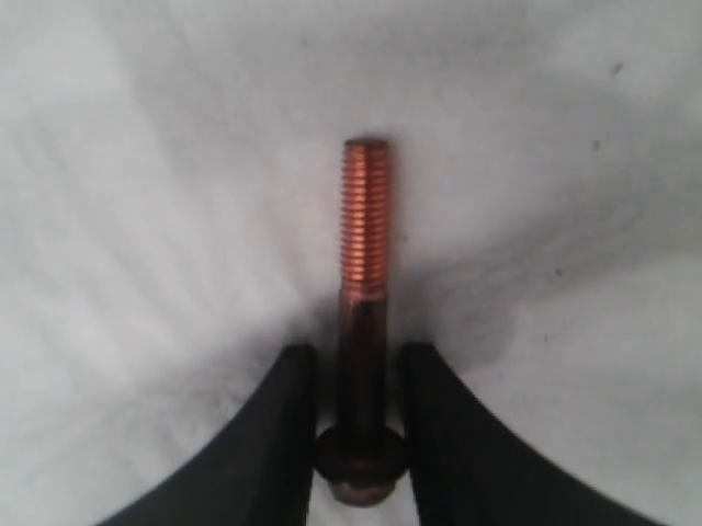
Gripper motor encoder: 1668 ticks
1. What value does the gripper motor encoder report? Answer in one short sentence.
The gripper motor encoder reports 1668 ticks.
2. what depth is pixel column 310, row 396 at
Report lengths in cm. Round it. Write numbers in words.
Ten centimetres
3. Given 25 centimetres, is pixel column 609, row 300 nearer the camera than that? Answer yes or no.
Yes
4. What depth does the camera see the bolt at column 364, row 253 at? Report lengths in cm. Round it. Write numbers in words.
Ten centimetres
5. So how far away from us is pixel column 215, row 378 in this picture? Report lengths in cm. Round it. Write numbers in words.
Twelve centimetres
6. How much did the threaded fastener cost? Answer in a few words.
Can't tell from the photo
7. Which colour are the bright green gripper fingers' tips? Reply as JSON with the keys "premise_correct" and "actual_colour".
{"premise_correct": false, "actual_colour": "black"}
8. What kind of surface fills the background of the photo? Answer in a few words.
A pale, whitish-grey surface with dark specks
